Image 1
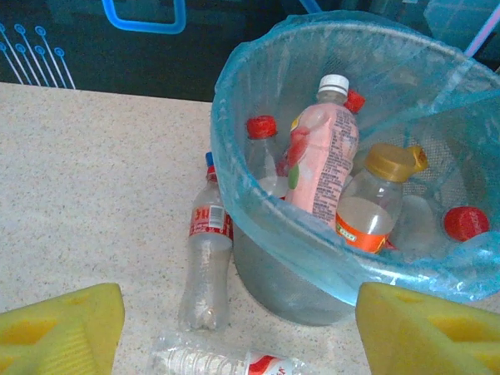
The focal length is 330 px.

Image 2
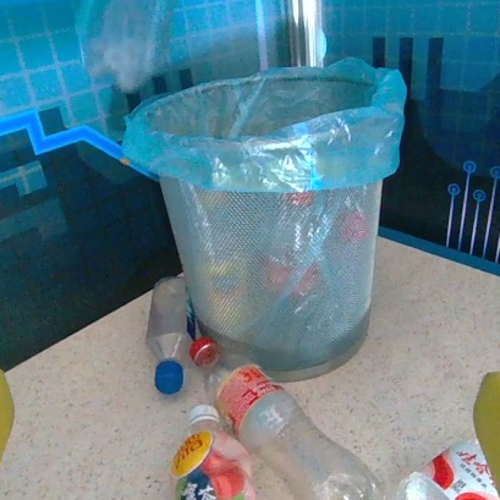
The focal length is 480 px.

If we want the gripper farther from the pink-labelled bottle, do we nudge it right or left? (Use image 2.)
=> left
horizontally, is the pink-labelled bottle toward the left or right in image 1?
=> right
